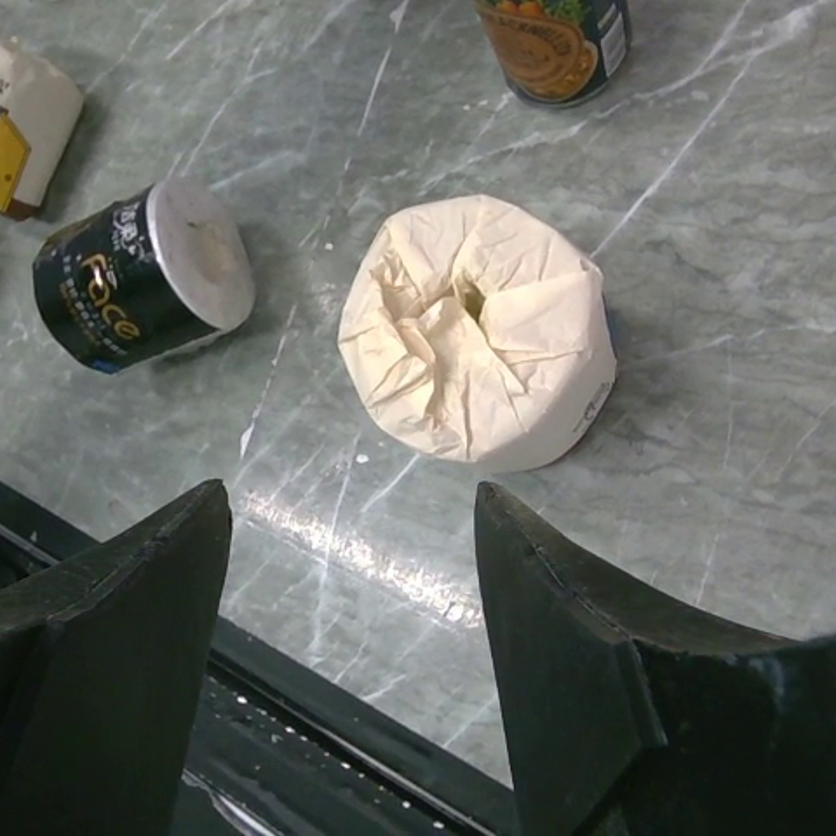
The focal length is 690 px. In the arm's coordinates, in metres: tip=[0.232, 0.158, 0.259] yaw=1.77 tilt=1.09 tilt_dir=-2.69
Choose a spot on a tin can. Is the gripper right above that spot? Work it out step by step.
Tin can: at (559, 51)
Spot straight below the gripper: (565, 513)
Gap right in the picture ≈ 0.018 m
Gap up in the picture ≈ 0.231 m
Picture right, in the arm's axes = (cos(yaw), sin(yaw)) = (cos(1.77), sin(1.77)) = (-0.198, 0.980)
Picture up, in the arm's axes = (-sin(yaw), cos(yaw)) = (-0.980, -0.198)
Move = gap right * picture right + gap up * picture up = 0.018 * (-0.198, 0.980) + 0.231 * (-0.980, -0.198) = (-0.230, -0.028) m
Target = tip + move = (0.232, 0.158) + (-0.230, -0.028) = (0.002, 0.130) m
Length of the move = sqrt((-0.230)^2 + (-0.028)^2) = 0.232 m
Lined up (within 0.02 m)? 0.232 >= 0.02, so no
